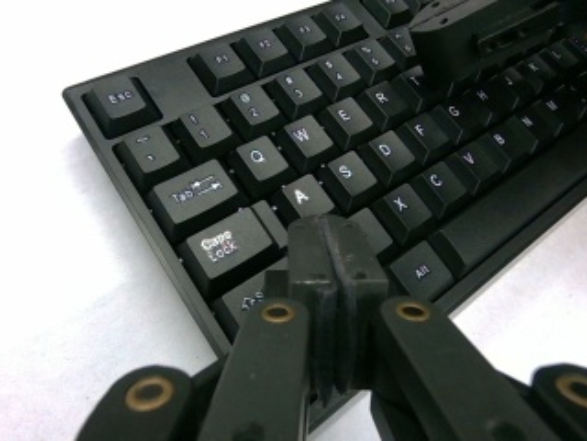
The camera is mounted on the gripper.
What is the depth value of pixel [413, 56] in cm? ~16.3 centimeters.
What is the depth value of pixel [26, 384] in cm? ~10.5 centimeters.
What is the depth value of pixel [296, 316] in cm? ~6.7 centimeters.
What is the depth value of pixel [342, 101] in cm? ~14.5 centimeters.
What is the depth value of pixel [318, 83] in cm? ~15.1 centimeters.
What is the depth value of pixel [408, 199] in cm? ~13.4 centimeters.
